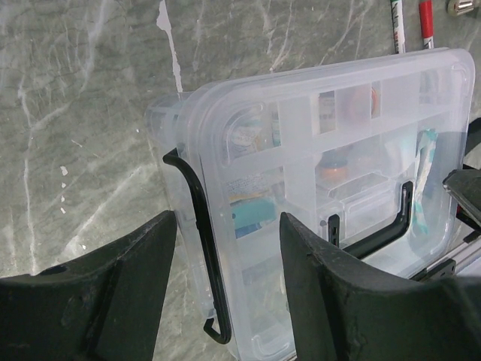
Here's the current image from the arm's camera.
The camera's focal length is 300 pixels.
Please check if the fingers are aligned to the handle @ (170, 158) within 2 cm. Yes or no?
No.

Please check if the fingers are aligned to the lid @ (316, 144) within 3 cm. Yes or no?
No.

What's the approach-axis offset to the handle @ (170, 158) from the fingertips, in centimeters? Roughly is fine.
1 cm.

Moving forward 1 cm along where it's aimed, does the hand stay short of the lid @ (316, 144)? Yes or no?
Yes.

